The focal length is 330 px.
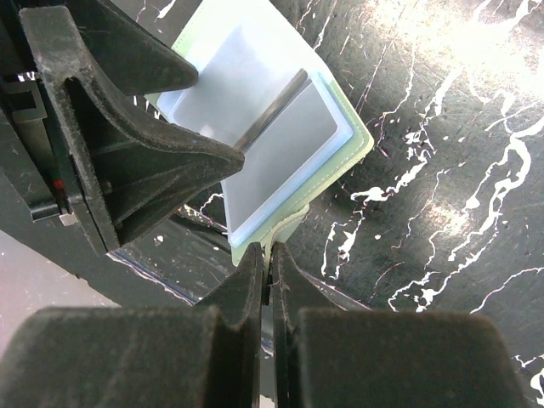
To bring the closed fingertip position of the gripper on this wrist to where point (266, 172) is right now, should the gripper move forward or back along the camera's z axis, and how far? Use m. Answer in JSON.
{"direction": "forward", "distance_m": 0.040}

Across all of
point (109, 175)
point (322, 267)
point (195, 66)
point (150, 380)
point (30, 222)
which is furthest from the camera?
point (30, 222)

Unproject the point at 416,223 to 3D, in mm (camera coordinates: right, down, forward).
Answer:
(92, 10, 213)

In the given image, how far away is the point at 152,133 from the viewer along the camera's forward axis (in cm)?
11.4

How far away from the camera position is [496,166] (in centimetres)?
18.9

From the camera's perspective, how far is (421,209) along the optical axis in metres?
0.210

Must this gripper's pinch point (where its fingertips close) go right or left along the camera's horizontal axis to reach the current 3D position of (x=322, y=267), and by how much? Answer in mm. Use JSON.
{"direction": "right", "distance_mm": 38}

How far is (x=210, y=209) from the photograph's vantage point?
10.08 inches

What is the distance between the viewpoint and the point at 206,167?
0.536 ft

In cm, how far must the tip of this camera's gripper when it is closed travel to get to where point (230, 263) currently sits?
13.1

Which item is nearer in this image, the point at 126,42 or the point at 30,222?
the point at 126,42

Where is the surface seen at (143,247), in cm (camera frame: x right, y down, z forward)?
(-11.5, 3.6, 29.5)

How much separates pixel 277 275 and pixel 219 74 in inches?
6.35

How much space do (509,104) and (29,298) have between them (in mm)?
469

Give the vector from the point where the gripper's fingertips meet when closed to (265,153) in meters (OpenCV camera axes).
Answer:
(-0.002, -0.051, 0.046)

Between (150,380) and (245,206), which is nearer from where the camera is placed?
(150,380)

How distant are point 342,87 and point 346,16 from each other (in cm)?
3.8

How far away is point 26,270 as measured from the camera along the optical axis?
0.352 metres

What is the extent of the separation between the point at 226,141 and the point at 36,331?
0.657 ft

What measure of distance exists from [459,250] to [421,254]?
2.3cm

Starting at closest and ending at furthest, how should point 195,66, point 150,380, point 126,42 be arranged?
point 150,380 < point 126,42 < point 195,66

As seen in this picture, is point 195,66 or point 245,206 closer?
point 245,206

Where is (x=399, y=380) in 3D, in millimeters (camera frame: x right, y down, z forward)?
(11, 15, 29)

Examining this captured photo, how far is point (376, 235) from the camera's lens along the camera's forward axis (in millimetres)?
224

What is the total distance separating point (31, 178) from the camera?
122 mm

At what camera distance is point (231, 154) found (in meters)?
0.169

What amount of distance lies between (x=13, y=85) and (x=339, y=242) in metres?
0.194
